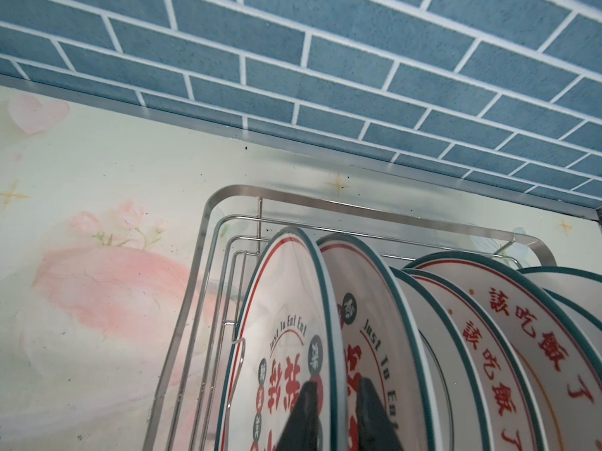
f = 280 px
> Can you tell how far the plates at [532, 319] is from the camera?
Approximately 13.5 centimeters.
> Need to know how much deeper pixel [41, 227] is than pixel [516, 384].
About 16.9 centimeters further away.
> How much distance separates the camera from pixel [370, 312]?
Depth: 11.9 centimeters.
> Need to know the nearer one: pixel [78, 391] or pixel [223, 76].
I'd say pixel [78, 391].
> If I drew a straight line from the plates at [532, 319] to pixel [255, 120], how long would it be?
My estimate is 35.5 centimeters.
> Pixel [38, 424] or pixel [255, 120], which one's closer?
The closer one is pixel [38, 424].
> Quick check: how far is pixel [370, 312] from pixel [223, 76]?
Roughly 31.0 centimeters in a straight line.
